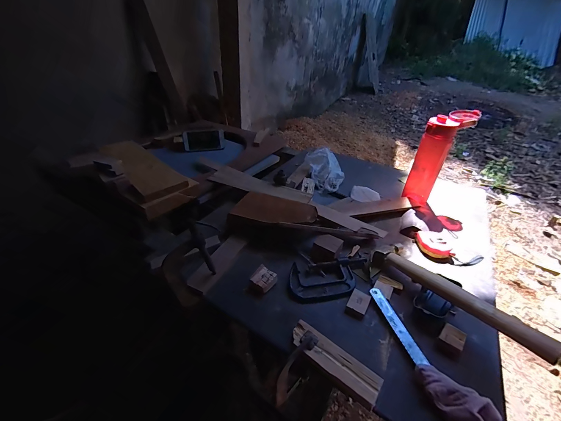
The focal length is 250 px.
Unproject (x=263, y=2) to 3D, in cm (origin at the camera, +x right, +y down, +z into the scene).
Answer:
(-11.2, -132.9, 159.5)

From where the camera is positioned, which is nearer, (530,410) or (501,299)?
(530,410)

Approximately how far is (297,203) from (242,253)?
0.598 ft

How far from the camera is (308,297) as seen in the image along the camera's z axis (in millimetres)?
463

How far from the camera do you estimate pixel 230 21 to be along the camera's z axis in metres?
1.180

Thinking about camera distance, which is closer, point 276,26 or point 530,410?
point 530,410

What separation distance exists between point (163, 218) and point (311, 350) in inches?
17.94

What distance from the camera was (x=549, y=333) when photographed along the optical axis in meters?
1.162

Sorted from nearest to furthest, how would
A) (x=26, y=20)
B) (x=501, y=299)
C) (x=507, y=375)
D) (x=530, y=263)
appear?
(x=26, y=20) → (x=507, y=375) → (x=501, y=299) → (x=530, y=263)

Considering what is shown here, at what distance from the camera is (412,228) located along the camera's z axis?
0.611 metres

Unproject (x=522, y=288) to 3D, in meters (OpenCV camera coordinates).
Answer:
(1.346, 0.436, 1.393)

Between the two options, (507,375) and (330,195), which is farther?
(507,375)

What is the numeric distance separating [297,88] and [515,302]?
231.0 cm

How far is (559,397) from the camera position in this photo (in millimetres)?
1007

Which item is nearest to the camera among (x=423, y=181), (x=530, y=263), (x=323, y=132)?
(x=423, y=181)

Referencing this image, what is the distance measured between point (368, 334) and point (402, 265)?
16.5 cm

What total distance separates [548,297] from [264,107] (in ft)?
7.182

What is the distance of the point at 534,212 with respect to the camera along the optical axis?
2.008m

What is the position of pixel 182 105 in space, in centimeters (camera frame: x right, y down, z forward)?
(-48.4, -51.9, 123.2)

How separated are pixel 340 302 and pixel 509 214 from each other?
227.4 centimetres

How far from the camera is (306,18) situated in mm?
2164

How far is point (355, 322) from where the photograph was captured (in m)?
0.436

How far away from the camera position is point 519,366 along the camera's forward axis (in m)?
1.100
